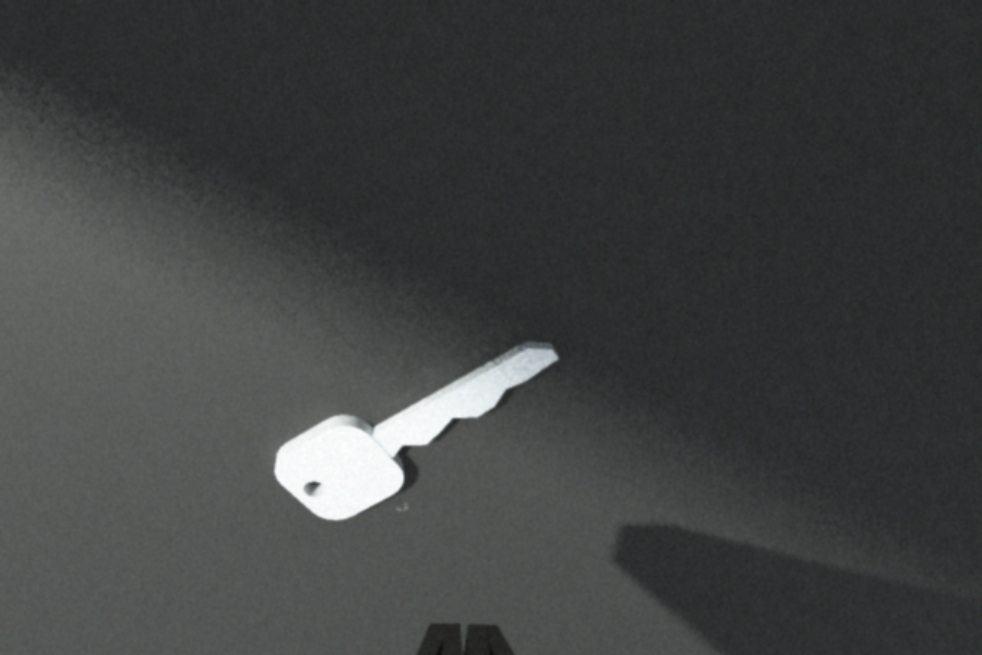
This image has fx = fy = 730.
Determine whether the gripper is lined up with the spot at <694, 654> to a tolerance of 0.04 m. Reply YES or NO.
NO
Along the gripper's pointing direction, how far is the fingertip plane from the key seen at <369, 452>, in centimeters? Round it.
3 cm
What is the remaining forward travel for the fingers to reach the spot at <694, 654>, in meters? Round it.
0.04 m
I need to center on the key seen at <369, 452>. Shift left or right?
left
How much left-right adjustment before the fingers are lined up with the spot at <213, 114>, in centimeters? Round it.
left 3 cm
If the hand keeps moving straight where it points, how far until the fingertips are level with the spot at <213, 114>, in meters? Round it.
0.03 m
